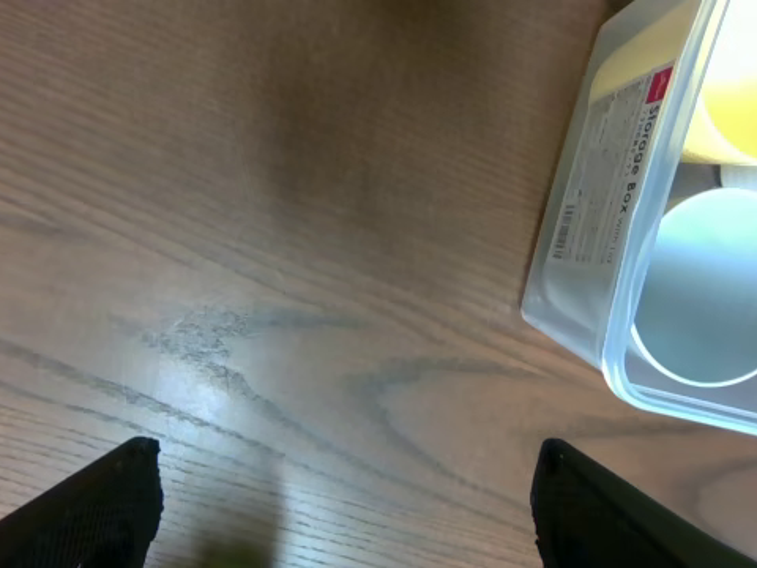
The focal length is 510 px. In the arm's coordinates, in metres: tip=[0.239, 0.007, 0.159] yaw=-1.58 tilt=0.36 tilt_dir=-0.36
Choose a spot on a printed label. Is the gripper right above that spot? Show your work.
Printed label: at (607, 172)
Spot straight below the gripper: (295, 312)
Offset right in the picture: about 0.122 m
Offset up in the picture: about 0.066 m
Picture right, in the arm's axes = (cos(yaw), sin(yaw)) = (cos(-1.58), sin(-1.58)) = (-0.009, -1.000)
Picture up, in the arm's axes = (-sin(yaw), cos(yaw)) = (1.000, -0.009)
Move = offset right * picture right + offset up * picture up = 0.122 * (-0.009, -1.000) + 0.066 * (1.000, -0.009) = (0.065, -0.123) m
New position = tip + move = (0.239, 0.007) + (0.065, -0.123) = (0.304, -0.116) m
Length of the move = sqrt(0.065^2 + (-0.123)^2) = 0.139 m
Lined up (within 0.02 m)? 0.139 >= 0.02, so no
